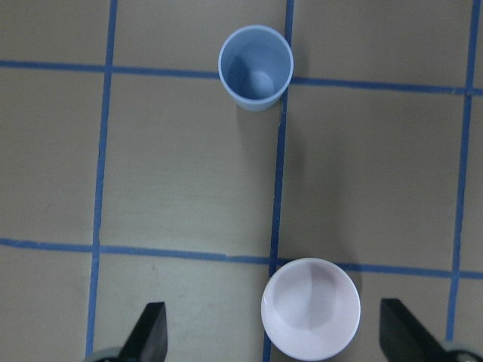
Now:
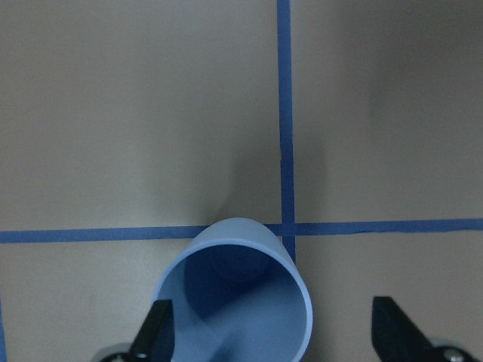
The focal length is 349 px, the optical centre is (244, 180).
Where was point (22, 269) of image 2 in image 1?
[130, 95]
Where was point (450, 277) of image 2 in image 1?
[373, 121]
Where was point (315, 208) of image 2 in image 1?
[300, 75]
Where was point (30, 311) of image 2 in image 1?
[130, 121]
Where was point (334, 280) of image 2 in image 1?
[308, 117]
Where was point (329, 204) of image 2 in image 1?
[308, 73]
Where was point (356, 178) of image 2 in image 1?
[324, 60]
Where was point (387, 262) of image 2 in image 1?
[338, 109]
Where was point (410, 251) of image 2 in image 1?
[352, 103]
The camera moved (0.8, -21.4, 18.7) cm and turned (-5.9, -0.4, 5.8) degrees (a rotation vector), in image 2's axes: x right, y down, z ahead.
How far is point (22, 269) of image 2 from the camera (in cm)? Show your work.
Same point in image 1: (130, 95)
Lens distortion: small
Without the rotation = (130, 95) rotated by (5.9, 0.4, -5.8) degrees = (119, 68)
Parallax in y = 68 − 269 = -201 px
Pixels from centre = 68 − 180 = -112 px
Depth = (focal length × move down − pixels from centre × move ahead) ÷ parallax = (349 × (-21.4) − (-112) × 18.7) ÷ (-201) = (-7468.6 − (-2094.4)) ÷ (-201) = -5374.2 ÷ (-201) = 26.7 cm
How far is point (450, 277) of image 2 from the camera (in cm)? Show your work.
Same point in image 1: (373, 121)
Lens distortion: small
Without the rotation = (373, 121) rotated by (5.9, 0.4, -5.8) degrees = (370, 70)
Parallax in y = 70 − 277 = -207 px
Pixels from centre = 70 − 180 = -110 px
Depth = (focal length × move down − pixels from centre × move ahead) ÷ parallax = (349 × (-21.4) − (-110) × 18.7) ÷ (-207) = (-7468.6 − (-2057)) ÷ (-207) = -5411.6 ÷ (-207) = 26.1 cm
